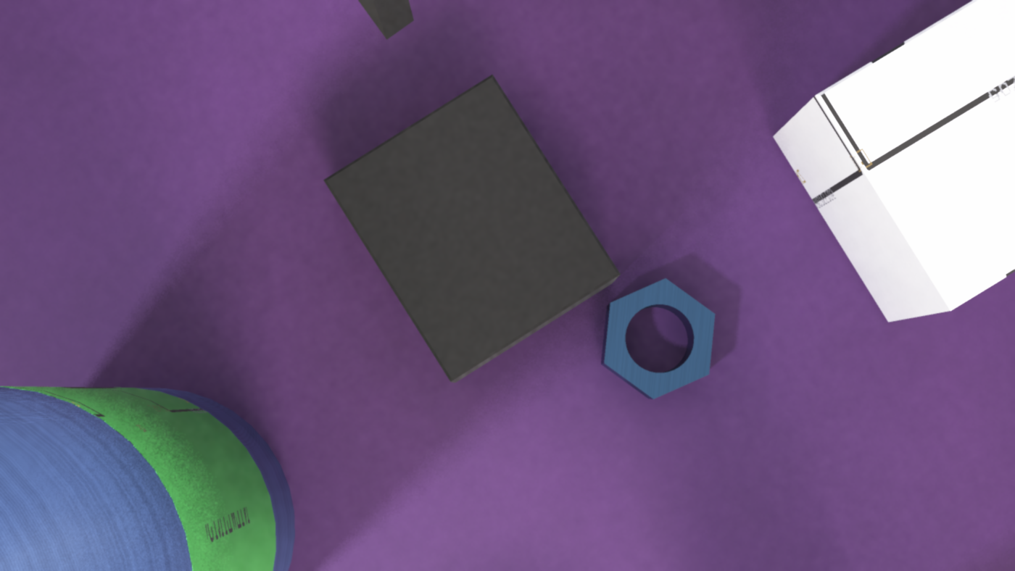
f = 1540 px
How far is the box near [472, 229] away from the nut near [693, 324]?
approximately 3.0 inches
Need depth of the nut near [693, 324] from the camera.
approximately 18.4 inches
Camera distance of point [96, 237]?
approximately 19.2 inches
